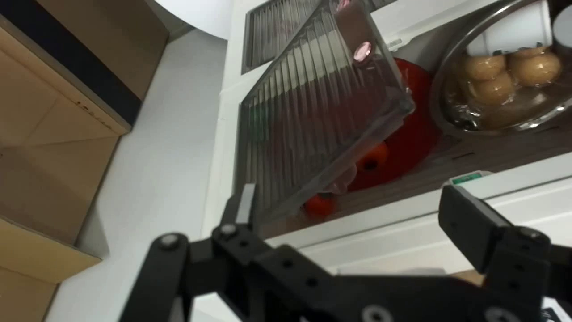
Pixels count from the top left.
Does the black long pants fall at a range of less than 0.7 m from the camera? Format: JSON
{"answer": null}
Please determine how far apart the point at x=550, y=124 and the point at x=153, y=105 are. In metres, please. Format: JSON
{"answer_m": 1.270}
Of the point at x=466, y=99 and the point at x=505, y=255, which lies nearer to the camera? Format: JSON
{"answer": "point at x=505, y=255"}
